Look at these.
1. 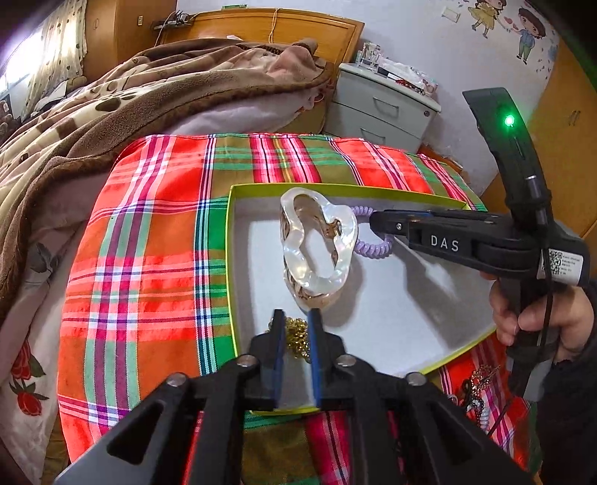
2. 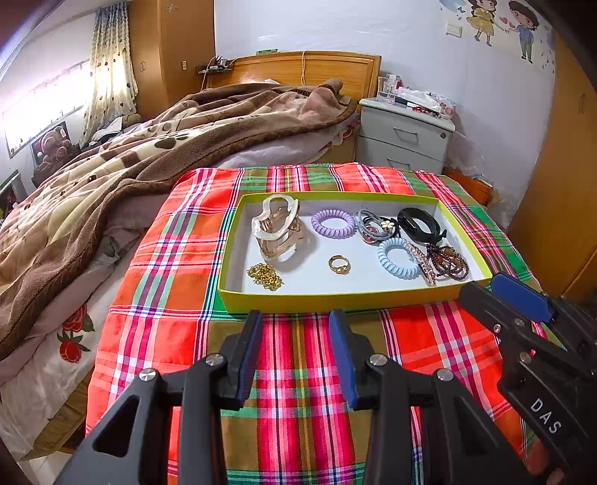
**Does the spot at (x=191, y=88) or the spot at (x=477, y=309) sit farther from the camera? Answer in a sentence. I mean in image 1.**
The spot at (x=191, y=88) is further.

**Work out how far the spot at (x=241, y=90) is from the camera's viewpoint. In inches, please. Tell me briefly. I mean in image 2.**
Looks like 42.7in.

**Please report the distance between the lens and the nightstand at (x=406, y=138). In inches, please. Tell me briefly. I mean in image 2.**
Close to 29.6in.

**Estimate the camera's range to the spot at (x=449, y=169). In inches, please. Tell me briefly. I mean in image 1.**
Roughly 14.2in from the viewpoint.

